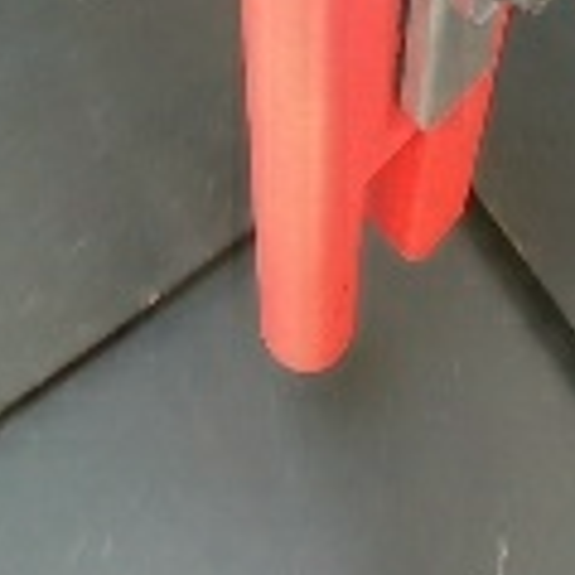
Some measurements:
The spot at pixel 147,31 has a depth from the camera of 9.3 in.
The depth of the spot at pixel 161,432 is 9.5 in.
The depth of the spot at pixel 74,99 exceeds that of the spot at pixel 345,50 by 4.1 in.
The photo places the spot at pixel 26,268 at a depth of 9.2 in.
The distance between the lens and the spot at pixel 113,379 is 9.8 in.
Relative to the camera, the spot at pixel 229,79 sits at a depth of 9.7 in.
